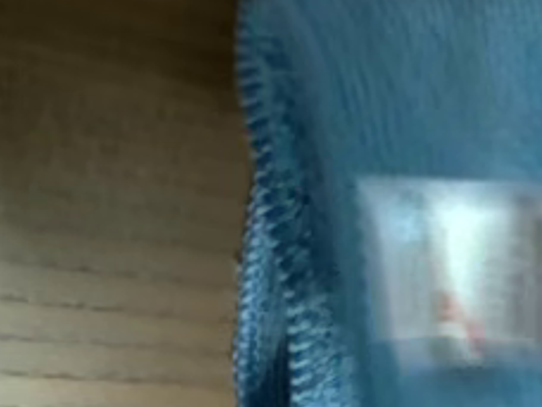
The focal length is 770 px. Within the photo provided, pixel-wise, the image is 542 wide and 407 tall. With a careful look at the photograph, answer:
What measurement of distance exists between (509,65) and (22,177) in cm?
8.1

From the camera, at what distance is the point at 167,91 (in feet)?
0.427

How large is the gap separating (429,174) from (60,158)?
59mm

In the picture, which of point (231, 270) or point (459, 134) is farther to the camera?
point (231, 270)

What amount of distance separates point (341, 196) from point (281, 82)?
0.020 m

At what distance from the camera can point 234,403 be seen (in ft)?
0.508

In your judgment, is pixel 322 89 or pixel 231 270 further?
pixel 231 270

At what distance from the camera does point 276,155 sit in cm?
11.7

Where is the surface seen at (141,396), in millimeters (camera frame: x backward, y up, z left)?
(-148, -37, 24)

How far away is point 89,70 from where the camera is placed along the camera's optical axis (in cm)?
12.5

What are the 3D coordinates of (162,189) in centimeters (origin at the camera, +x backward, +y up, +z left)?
(-13.6, 0.2, 1.8)

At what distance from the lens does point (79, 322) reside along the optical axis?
0.456 feet

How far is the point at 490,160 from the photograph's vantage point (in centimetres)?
12.2

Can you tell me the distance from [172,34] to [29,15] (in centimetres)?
2.2

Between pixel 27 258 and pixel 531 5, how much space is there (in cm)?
9.4

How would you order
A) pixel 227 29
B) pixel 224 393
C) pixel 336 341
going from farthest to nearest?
pixel 224 393 → pixel 227 29 → pixel 336 341

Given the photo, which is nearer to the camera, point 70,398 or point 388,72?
point 388,72

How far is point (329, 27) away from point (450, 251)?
0.039 metres

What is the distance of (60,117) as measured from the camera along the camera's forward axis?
127 millimetres

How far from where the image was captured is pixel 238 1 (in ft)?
0.418

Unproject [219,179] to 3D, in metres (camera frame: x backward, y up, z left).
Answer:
(-0.138, 0.004, 0.009)

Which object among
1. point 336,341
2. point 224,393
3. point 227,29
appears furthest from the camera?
point 224,393

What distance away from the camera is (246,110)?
0.122 m
